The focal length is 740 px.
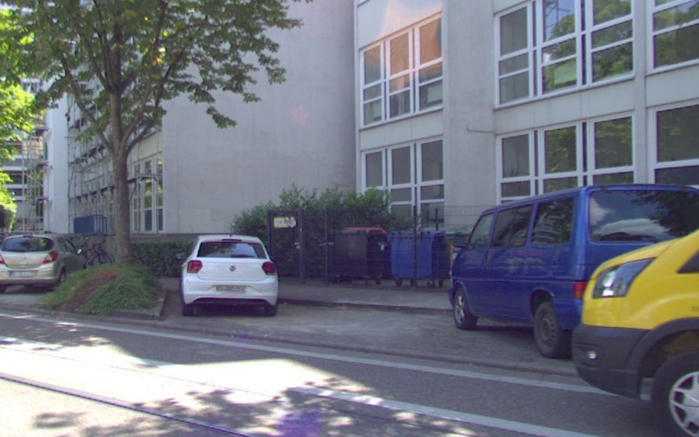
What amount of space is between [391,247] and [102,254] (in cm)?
1372

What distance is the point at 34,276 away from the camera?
1714 cm

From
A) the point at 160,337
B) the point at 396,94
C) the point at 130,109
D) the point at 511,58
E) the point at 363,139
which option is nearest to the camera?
the point at 160,337

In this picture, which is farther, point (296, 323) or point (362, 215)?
point (362, 215)

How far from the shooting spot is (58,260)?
57.4ft

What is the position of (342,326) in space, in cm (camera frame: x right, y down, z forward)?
(-13, 178, 1263)

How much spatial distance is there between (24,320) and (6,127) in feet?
58.8

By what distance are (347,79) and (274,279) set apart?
1781 cm

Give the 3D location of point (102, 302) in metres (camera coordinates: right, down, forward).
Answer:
(-4.46, 1.48, 12.95)

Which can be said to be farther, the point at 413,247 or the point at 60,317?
the point at 413,247

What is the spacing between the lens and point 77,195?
137 feet

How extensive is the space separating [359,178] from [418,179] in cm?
370

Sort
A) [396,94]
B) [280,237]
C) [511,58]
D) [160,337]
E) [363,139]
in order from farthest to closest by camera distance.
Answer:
[363,139] > [396,94] > [511,58] > [280,237] > [160,337]

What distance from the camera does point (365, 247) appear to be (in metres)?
18.1

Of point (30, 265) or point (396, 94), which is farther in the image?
point (396, 94)

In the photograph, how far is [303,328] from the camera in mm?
12112

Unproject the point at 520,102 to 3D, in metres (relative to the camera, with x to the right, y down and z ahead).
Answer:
(5.30, -3.57, 24.07)

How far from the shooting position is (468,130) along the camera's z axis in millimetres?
23240

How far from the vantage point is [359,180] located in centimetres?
2764

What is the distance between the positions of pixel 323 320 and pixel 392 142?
1292cm

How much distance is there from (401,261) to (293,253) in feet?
13.1

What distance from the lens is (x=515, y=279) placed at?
9.61 metres

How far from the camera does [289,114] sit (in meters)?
28.2
